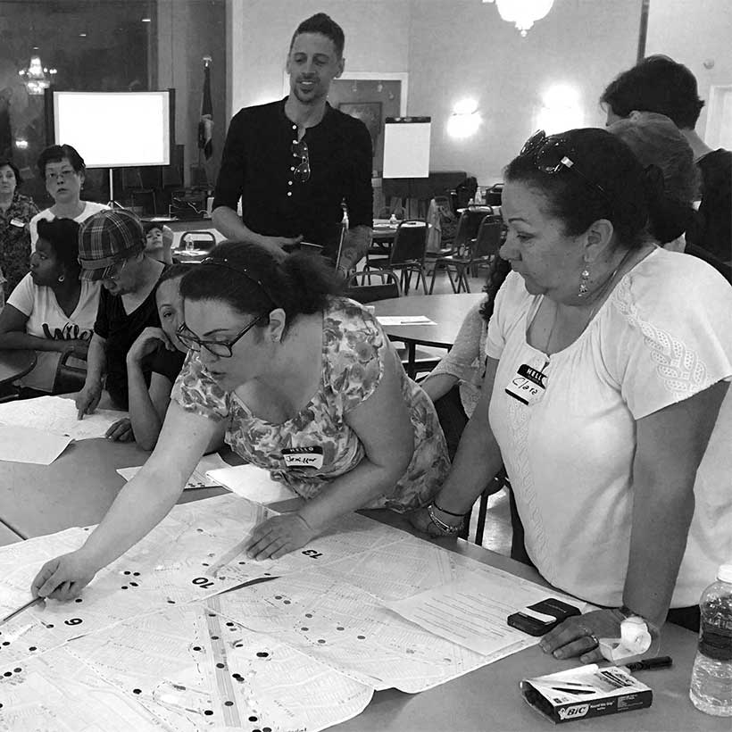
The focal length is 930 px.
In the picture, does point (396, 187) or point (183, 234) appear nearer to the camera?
point (183, 234)

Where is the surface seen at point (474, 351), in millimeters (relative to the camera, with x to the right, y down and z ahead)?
(315, -43, 2699)

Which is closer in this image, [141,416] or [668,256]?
[668,256]

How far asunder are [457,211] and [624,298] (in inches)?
378

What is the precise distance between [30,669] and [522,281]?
104cm

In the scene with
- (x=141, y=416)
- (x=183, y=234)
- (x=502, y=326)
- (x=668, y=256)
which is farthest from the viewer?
(x=183, y=234)

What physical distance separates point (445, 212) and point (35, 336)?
23.8ft

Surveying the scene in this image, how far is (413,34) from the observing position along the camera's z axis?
1150 centimetres

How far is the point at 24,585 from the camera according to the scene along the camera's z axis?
155cm

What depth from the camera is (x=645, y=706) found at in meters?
1.21

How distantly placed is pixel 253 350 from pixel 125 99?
6.78 m

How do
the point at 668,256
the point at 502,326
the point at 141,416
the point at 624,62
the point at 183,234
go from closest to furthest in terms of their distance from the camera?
1. the point at 668,256
2. the point at 502,326
3. the point at 141,416
4. the point at 183,234
5. the point at 624,62

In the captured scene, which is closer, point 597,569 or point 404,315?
point 597,569

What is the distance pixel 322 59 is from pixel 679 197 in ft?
5.96

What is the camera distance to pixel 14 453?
89.0 inches

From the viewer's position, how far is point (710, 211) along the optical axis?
107 inches

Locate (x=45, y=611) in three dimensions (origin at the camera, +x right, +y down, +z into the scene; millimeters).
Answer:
(-508, 388, 1470)

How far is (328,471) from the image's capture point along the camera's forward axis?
1832mm

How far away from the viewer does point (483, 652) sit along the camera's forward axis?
1.34 m

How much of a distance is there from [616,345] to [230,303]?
2.13 feet

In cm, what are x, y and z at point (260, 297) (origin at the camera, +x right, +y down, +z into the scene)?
(-19, -12, 164)

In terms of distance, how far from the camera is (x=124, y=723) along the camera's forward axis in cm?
116

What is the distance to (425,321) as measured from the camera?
420cm
